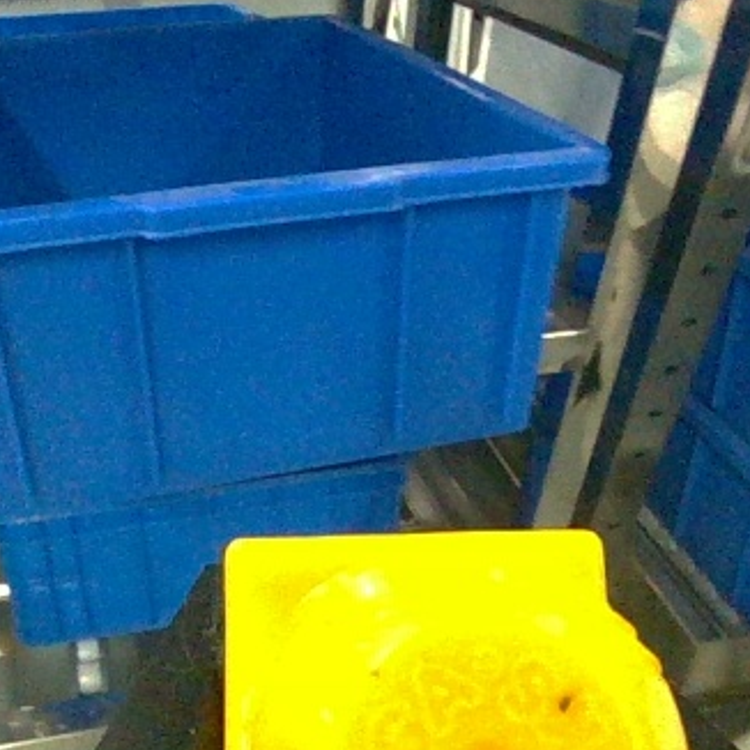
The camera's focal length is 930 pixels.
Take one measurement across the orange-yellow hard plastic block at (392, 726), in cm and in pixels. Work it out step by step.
True size ~ 3.4 cm
Endpoints: (226, 726), (682, 726)
Size in pixels = 682 - 226 = 456 px
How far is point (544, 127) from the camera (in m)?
0.526
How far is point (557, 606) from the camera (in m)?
0.069
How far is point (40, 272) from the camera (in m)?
0.416
